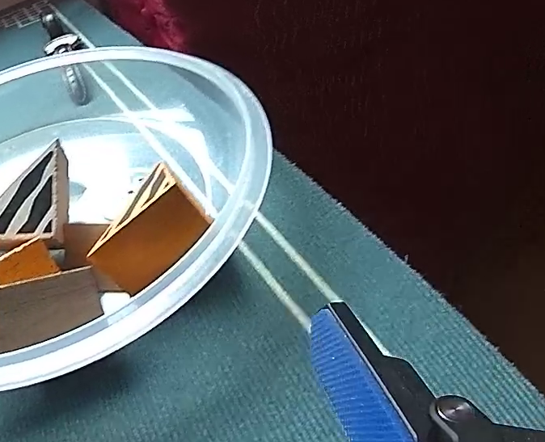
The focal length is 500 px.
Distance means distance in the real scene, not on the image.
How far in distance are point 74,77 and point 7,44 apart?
0.18 meters

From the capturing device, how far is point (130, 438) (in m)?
0.15

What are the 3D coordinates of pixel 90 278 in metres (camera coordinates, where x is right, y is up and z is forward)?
(-0.060, -0.020, 0.157)

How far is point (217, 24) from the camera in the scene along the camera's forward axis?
14.05 inches

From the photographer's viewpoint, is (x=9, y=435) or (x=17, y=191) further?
(x=17, y=191)

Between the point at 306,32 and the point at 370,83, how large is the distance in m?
0.10

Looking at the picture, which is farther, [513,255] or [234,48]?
[513,255]

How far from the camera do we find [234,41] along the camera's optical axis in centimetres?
37.0

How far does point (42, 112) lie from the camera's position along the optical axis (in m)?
0.29

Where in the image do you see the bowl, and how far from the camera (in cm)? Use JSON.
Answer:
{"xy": [225, 106], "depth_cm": 23.3}

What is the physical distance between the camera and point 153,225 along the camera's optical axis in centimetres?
17.3

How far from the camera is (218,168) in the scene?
0.23 metres

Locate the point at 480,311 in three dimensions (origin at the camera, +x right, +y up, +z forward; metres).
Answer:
(0.390, -0.169, 0.856)

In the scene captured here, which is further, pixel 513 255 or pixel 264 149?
pixel 513 255

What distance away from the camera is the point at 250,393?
0.16 metres

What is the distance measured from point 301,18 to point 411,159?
0.24 m

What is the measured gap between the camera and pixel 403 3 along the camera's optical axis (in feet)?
1.41

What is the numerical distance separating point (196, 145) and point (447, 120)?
0.41m
